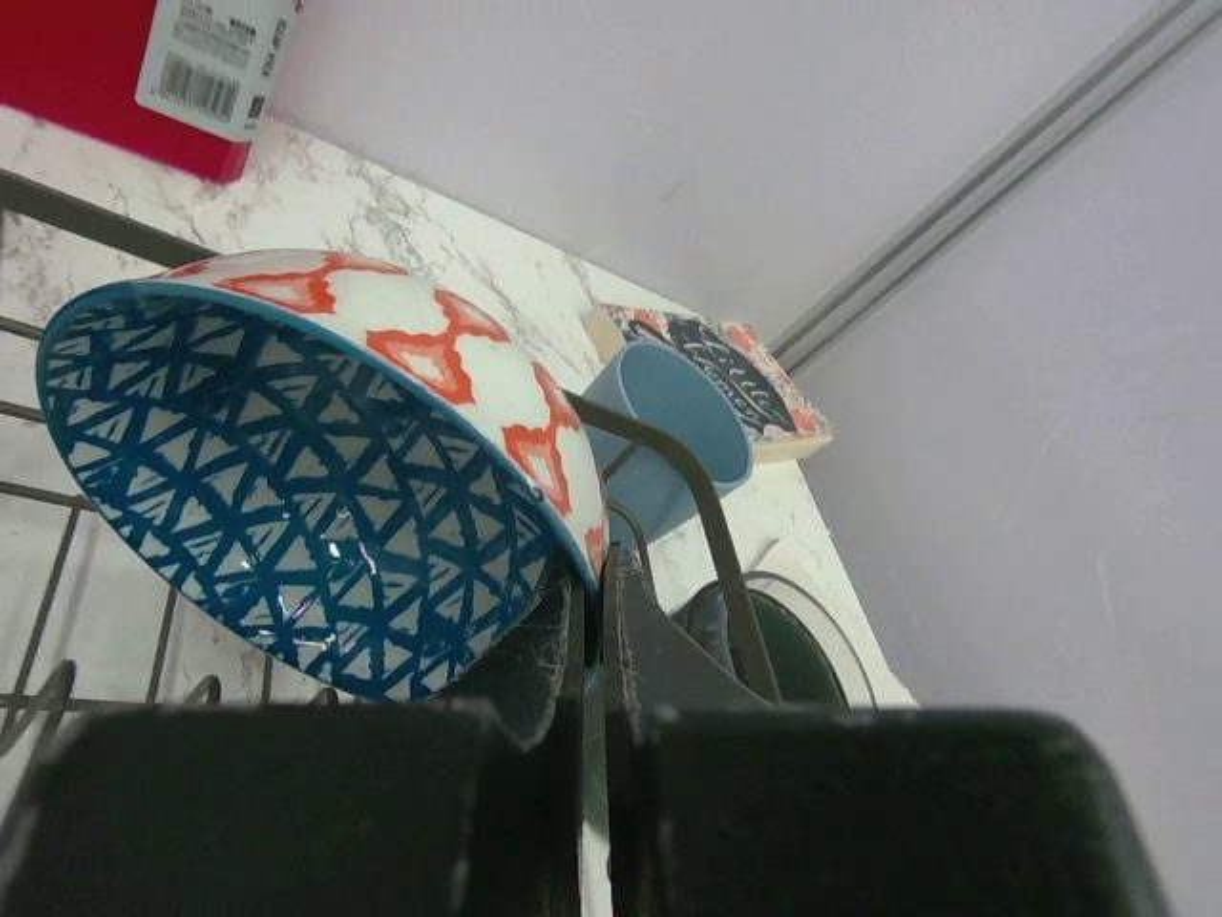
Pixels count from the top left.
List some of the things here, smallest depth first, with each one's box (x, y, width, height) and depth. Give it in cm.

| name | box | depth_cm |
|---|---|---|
| red box | [0, 0, 250, 181] | 31.8 |
| light blue cup | [584, 340, 168, 206] | 35.0 |
| patterned book | [584, 306, 247, 156] | 55.5 |

